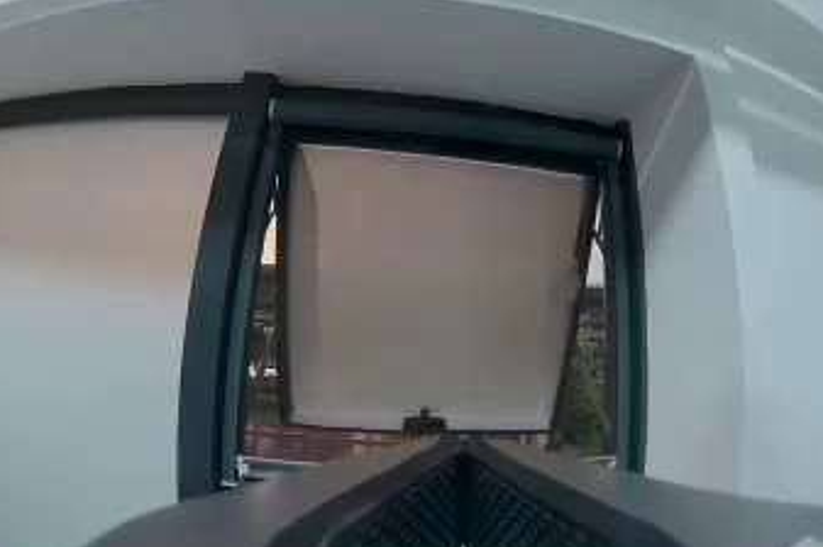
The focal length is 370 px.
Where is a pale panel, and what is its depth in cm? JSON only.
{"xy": [423, 284], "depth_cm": 99.2}
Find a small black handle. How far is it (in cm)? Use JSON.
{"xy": [423, 423], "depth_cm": 103.4}
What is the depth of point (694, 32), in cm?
66.4
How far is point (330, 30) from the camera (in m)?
0.650
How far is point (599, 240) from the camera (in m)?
0.960
